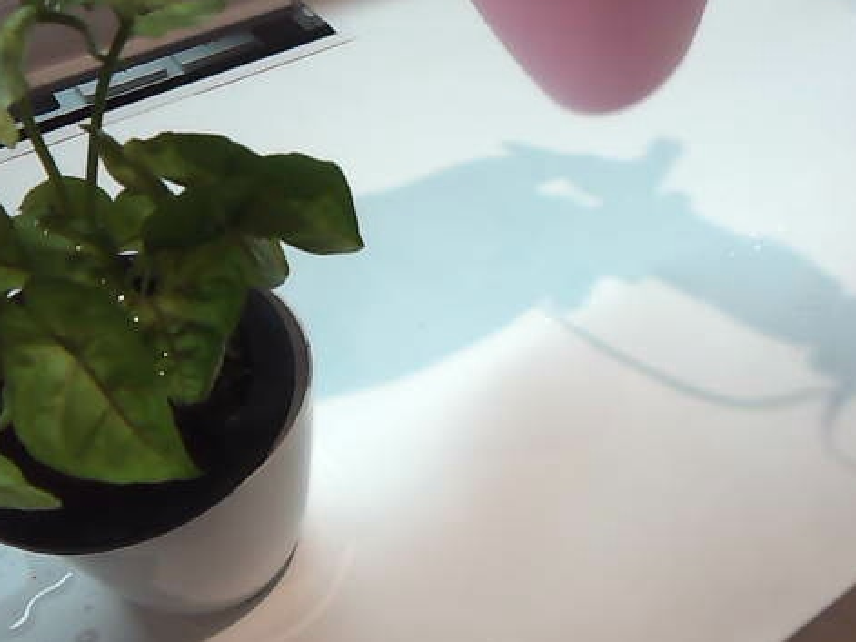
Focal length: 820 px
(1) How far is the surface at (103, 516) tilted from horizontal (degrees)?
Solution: 9
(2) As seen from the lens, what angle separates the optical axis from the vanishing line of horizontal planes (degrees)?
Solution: 48
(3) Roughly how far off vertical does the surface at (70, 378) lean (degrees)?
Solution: 68
